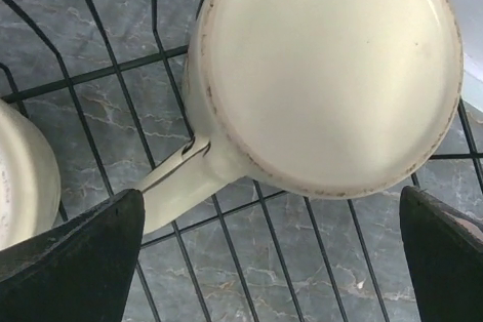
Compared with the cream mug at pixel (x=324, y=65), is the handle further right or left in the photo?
left
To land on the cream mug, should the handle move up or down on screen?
up
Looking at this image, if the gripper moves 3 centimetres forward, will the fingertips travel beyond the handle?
Yes.
